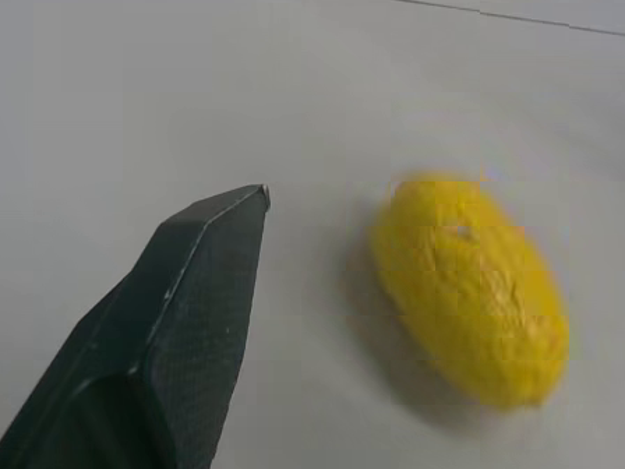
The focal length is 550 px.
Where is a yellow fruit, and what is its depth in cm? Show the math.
Position in the image: (466, 278)
Edge pixels: (398, 188), (547, 393)
Span in pixels = √((547 − 398)² + (393 − 188)²) = 253 px
Real span ≈ 7.0 cm
Depth = focal length × real span / span in pixels = 550 × 7.0 / 253 = 15.2 cm
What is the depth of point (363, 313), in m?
0.165
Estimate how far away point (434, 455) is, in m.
0.148
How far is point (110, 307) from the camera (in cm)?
6.1
